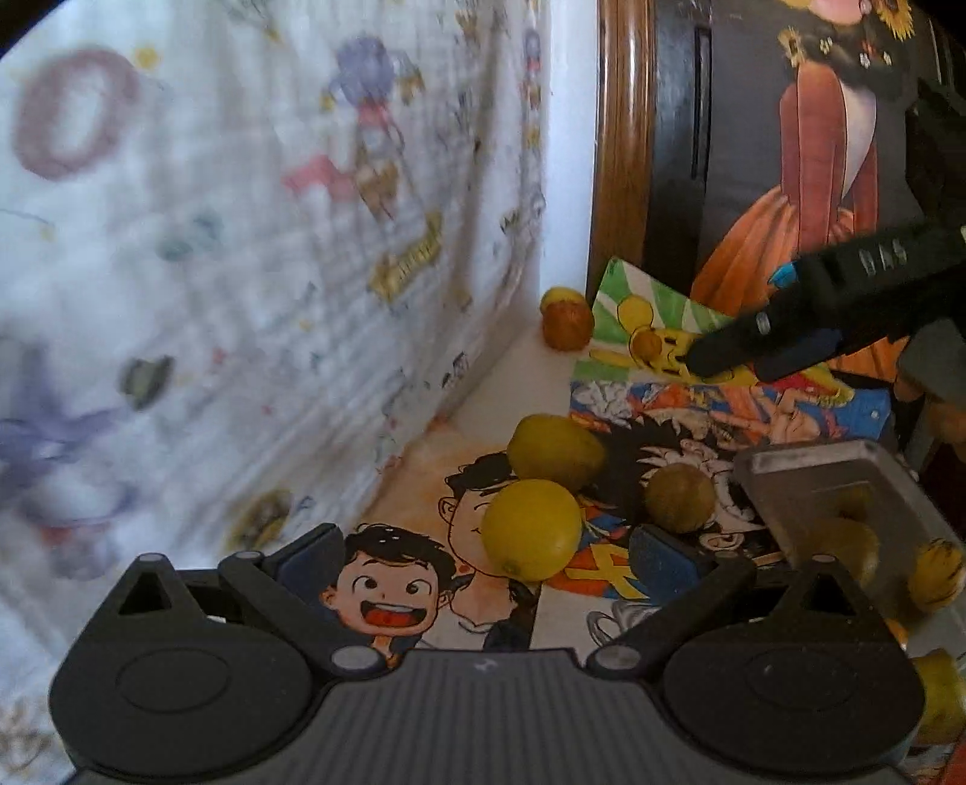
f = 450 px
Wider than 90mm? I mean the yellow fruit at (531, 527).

Nope.

